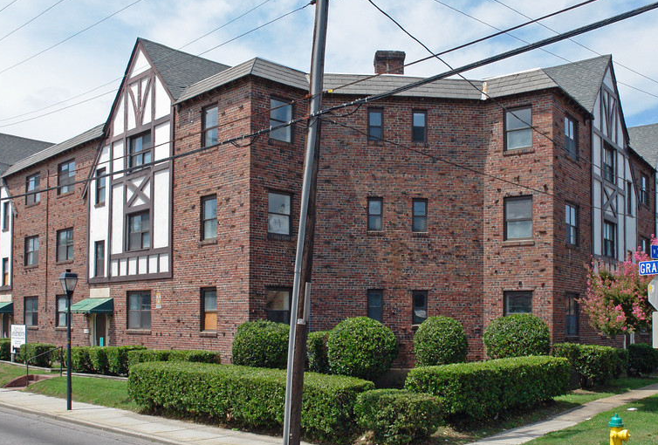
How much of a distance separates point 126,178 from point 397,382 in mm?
13366

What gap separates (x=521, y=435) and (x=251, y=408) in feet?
17.7

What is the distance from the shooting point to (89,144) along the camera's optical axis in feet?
97.9

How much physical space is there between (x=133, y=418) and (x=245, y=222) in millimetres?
6835

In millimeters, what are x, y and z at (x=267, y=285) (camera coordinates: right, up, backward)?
(-1904, -1961, -21096)

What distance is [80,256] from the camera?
2958cm

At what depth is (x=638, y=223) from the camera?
31.5 m

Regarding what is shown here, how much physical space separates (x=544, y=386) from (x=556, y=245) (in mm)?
6686

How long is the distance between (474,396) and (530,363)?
9.06 ft

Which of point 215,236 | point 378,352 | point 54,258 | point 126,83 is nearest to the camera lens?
point 378,352

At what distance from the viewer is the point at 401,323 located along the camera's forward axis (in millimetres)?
21994

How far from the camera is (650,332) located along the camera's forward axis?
1645 centimetres

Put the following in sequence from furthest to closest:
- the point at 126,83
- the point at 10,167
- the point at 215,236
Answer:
1. the point at 10,167
2. the point at 126,83
3. the point at 215,236

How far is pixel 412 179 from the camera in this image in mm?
22540

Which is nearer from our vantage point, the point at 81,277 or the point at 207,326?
the point at 207,326

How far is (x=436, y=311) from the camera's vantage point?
2202 centimetres

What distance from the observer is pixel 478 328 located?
22.1 m

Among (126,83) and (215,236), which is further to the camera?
(126,83)

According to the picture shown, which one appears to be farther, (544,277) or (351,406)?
(544,277)

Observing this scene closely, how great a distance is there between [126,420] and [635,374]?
18.3 meters

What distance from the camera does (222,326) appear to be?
2138 cm

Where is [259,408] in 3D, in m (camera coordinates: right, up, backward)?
(-1.39, -3.75, -13.70)

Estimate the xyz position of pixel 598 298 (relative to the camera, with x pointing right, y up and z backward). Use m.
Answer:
(6.61, -1.87, -16.53)
